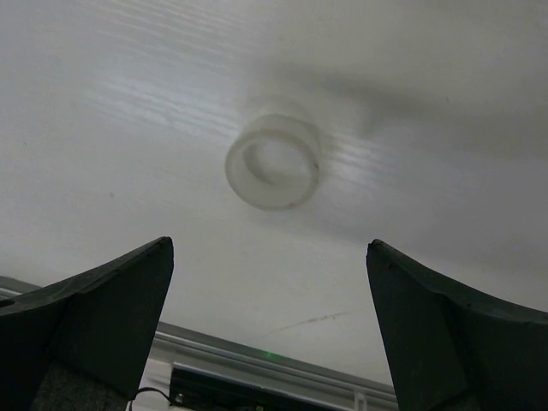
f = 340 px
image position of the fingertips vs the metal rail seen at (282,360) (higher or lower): higher
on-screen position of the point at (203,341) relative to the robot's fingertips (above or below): below
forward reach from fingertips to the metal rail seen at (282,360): 10 millimetres
